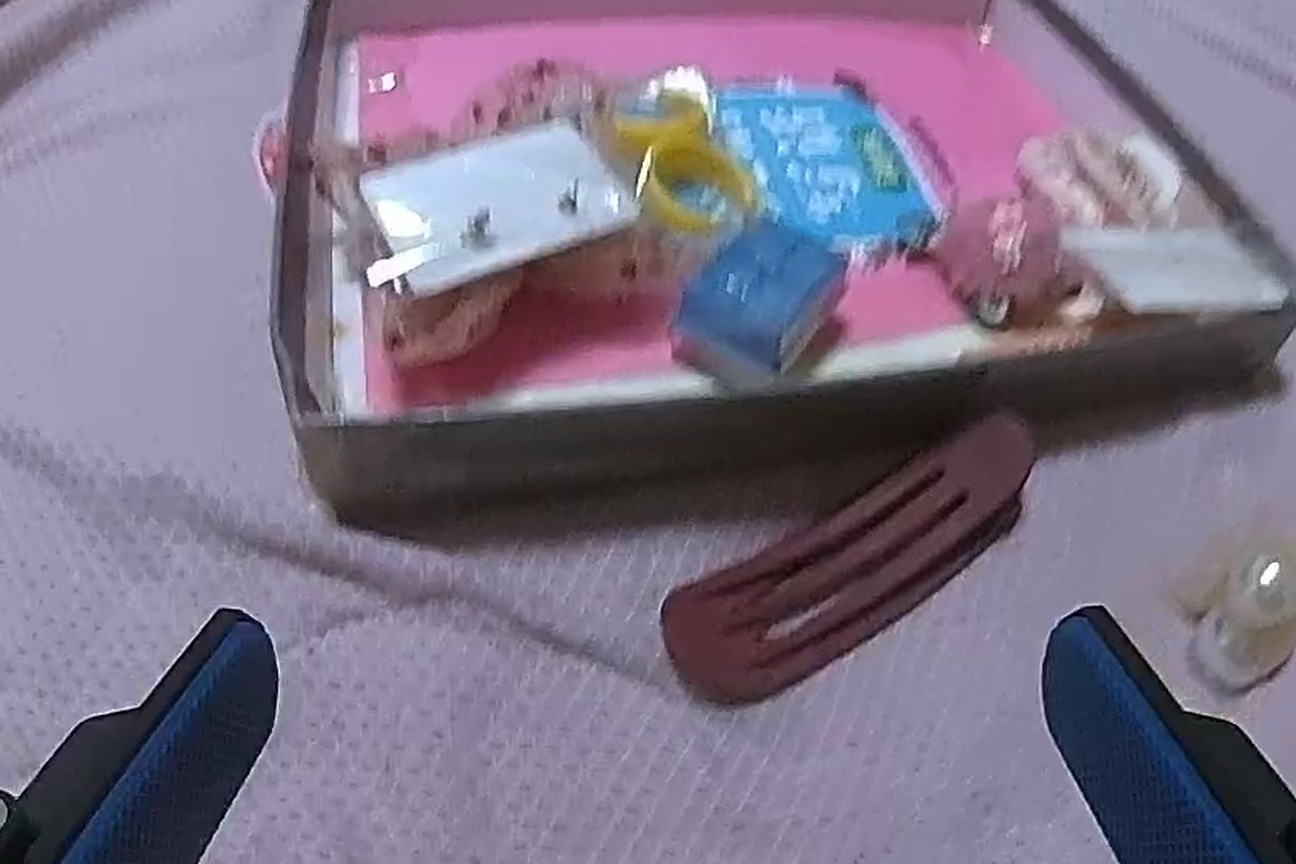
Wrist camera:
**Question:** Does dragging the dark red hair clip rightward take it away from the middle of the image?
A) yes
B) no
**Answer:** A) yes

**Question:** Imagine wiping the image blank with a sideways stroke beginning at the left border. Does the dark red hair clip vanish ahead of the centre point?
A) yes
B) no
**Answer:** B) no

